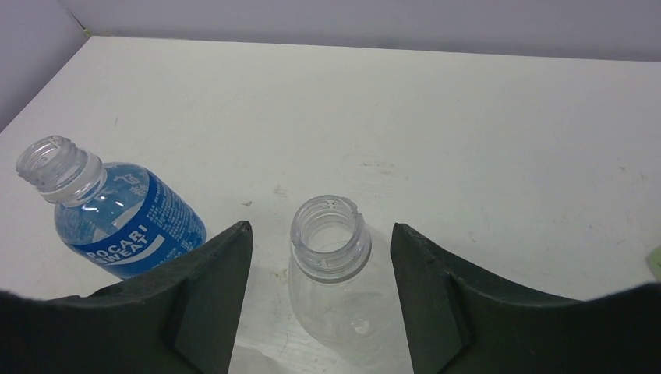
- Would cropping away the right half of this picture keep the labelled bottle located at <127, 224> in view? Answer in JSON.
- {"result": "yes"}
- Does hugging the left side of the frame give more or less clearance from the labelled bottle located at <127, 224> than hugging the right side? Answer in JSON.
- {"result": "less"}
